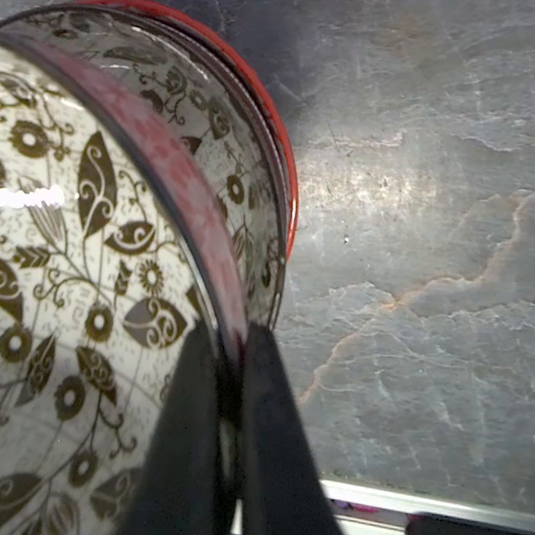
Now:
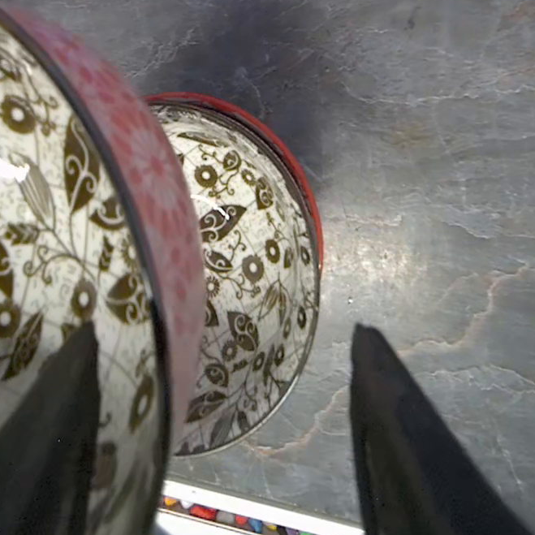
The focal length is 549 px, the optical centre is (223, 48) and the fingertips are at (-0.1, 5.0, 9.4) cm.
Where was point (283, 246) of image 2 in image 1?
[246, 182]
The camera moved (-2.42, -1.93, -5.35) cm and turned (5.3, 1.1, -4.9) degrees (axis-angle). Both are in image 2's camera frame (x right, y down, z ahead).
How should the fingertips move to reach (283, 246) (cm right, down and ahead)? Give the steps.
In image 1: (246, 182)
Lens distortion: small
Corrected for the turn = (246, 182) rotated by (-5.3, -1.1, 4.9) degrees = (222, 238)
Parallax in x = 222 − 283 = -61 px
Pixels from centre = 222 − 223 = -1 px
Depth = (focal length × move right − pixels from centre × move ahead) ÷ parallax = (549 × (-2.42) − (-1) × (-5.35)) ÷ (-61) = (-1328.58 − 5.35) ÷ (-61) = -1333.93 ÷ (-61) = 21.9 cm
Right of the camera ≈ 2.4 cm
Down from the camera ≈ 7.4 cm
Offset = (right, down, depth) − fingertips = (2.4, 7.4, 21.9) − (-0.1, 5.0, 9.4) = (2.5, 2.4, 12.5) cm
Between the fingers? no
